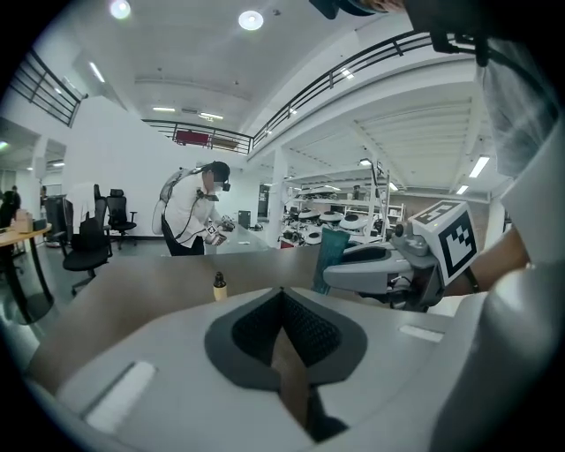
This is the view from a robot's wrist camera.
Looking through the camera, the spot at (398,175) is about 3.482 meters away.
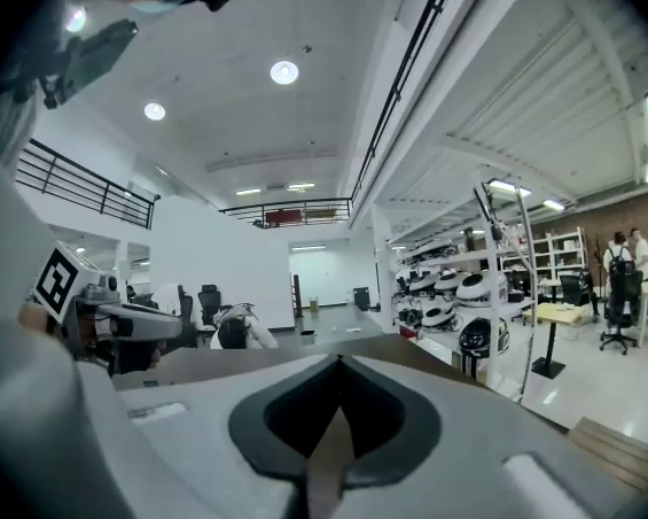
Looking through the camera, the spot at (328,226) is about 5.364 meters away.
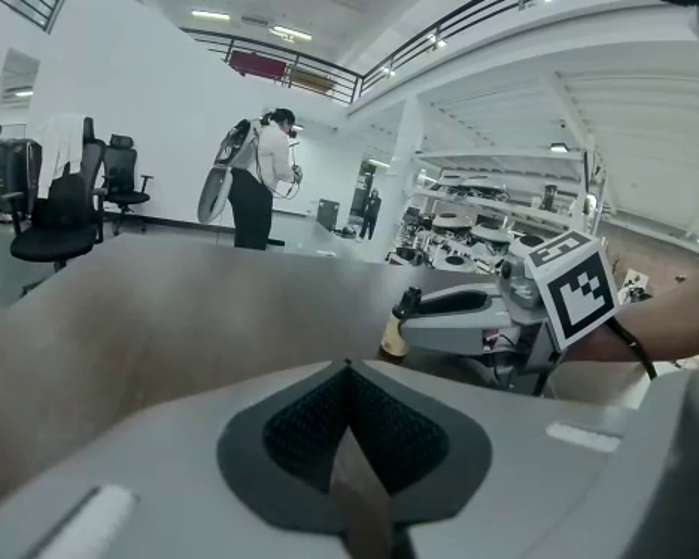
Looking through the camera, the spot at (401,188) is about 2.582 meters away.
